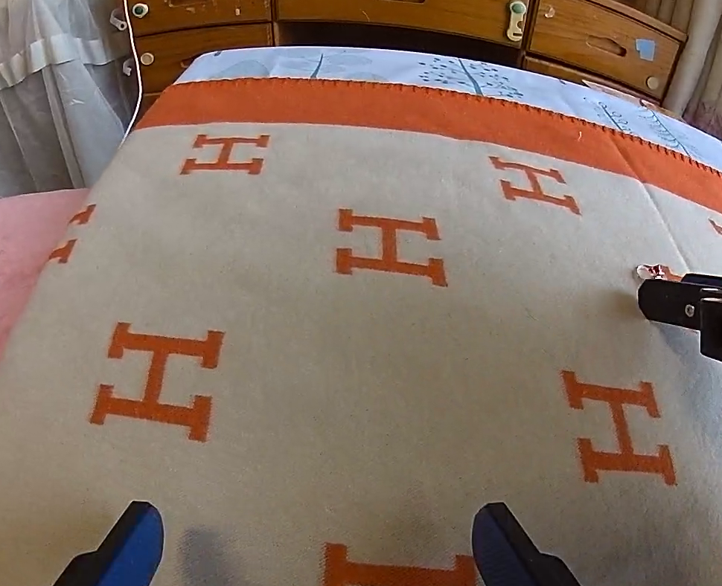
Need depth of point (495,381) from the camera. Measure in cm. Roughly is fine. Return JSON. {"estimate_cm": 16}
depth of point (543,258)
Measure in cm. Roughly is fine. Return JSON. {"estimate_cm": 20}
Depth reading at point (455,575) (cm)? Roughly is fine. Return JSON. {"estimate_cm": 11}
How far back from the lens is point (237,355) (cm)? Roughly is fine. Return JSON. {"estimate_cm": 16}
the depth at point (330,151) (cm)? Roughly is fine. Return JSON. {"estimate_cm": 25}
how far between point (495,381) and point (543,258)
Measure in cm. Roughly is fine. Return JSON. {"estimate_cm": 8}
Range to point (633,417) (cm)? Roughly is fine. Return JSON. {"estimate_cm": 15}
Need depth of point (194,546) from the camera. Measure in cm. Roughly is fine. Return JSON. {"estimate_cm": 11}
